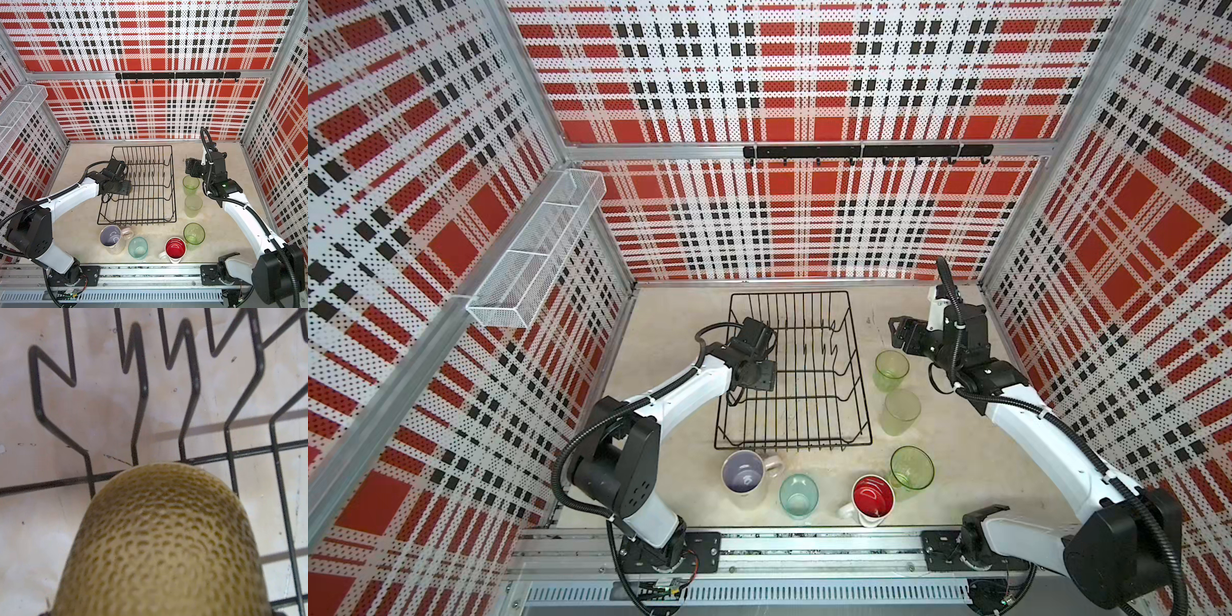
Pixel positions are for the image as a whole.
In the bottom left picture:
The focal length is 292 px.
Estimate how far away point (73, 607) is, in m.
0.068
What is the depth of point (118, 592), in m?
0.067
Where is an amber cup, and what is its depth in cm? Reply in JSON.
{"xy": [161, 590], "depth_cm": 6.6}
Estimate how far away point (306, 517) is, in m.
0.179
